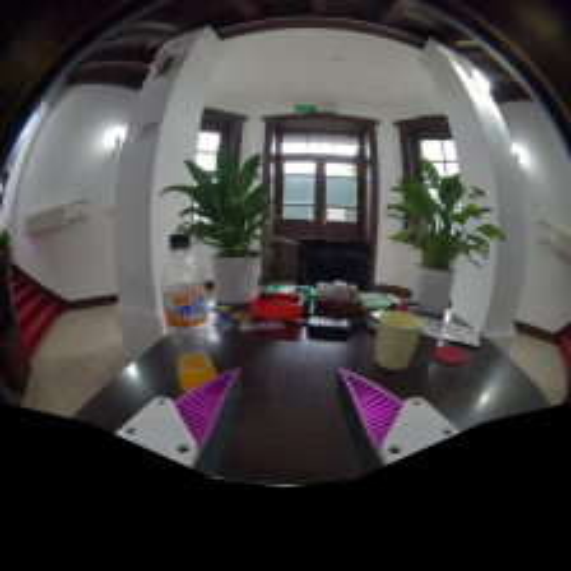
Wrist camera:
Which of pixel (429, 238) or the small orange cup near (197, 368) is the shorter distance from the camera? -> The small orange cup near (197, 368), by the look of it.
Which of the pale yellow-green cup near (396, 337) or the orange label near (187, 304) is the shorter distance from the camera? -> The orange label, by the look of it.
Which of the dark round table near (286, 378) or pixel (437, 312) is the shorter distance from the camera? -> The dark round table near (286, 378), by the look of it.
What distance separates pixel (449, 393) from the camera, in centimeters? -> 26.7 centimeters from the camera.
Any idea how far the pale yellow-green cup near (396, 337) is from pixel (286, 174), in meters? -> The distance is about 3.936 meters.
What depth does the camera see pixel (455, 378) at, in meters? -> Depth: 0.305 meters.
